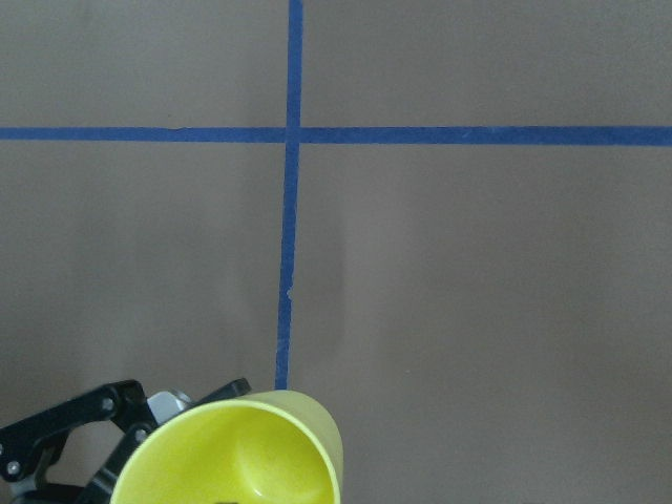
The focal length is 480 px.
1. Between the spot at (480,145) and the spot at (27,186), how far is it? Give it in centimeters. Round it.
Estimated: 37 cm.
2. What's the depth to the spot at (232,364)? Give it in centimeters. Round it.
I'd say 35 cm.
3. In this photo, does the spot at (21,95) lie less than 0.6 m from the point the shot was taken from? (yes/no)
yes
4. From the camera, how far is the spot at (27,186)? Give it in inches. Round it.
16 in from the camera.
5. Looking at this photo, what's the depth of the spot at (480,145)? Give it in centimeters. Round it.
27 cm, roughly.
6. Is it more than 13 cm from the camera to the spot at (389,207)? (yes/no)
yes
